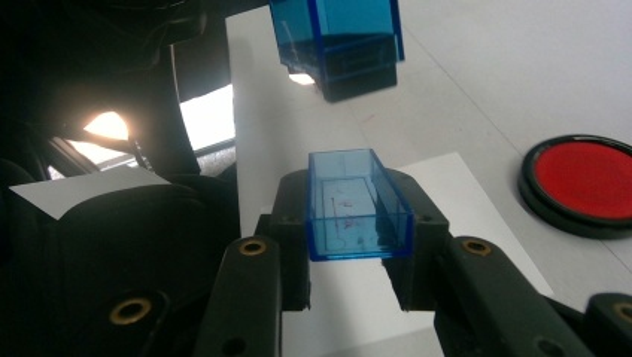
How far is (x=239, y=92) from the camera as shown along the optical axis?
0.336 metres

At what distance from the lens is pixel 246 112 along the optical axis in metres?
0.312

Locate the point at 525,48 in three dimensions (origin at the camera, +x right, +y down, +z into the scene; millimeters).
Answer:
(186, -115, 285)

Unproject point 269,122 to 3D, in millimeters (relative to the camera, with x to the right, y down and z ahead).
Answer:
(-42, -50, 295)

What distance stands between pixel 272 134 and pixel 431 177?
13.8 centimetres

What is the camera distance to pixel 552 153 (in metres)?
0.199

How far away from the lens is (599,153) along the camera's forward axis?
7.55 inches

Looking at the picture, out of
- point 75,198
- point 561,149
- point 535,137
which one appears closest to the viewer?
point 561,149

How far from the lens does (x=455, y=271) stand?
0.066 metres

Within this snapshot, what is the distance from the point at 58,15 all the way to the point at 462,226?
322mm

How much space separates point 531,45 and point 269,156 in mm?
252

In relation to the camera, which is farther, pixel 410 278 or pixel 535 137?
pixel 535 137

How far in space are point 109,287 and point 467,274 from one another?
21.6 centimetres

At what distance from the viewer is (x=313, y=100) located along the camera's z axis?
0.988 feet

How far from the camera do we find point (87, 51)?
0.267m

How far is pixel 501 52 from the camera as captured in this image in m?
0.288

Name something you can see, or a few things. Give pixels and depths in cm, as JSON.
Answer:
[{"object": "white paper", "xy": [477, 223], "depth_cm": 19.3}]

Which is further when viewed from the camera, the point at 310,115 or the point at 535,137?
the point at 310,115
